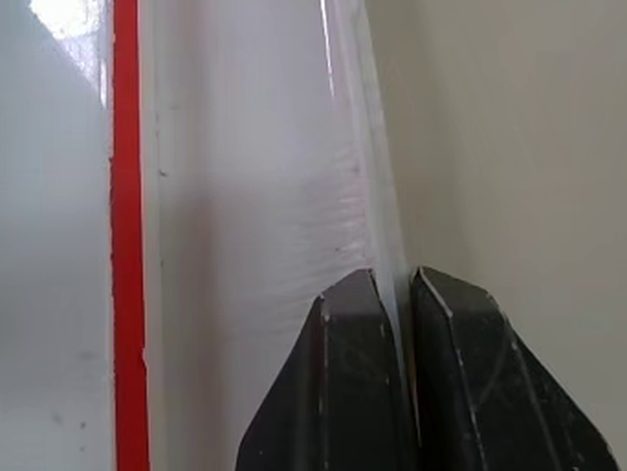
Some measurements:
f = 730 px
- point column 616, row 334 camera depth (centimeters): 10
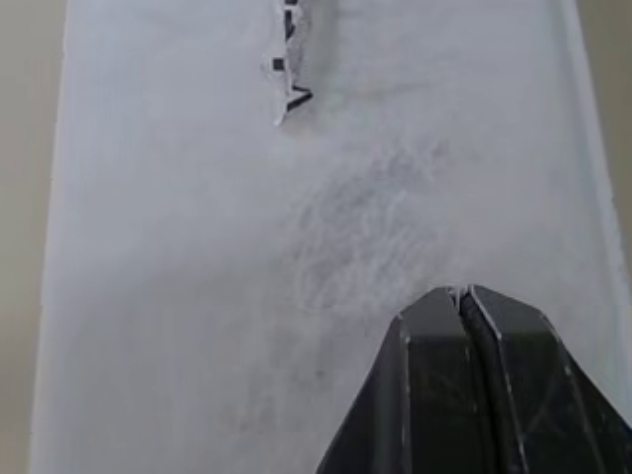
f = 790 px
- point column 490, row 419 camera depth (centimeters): 7
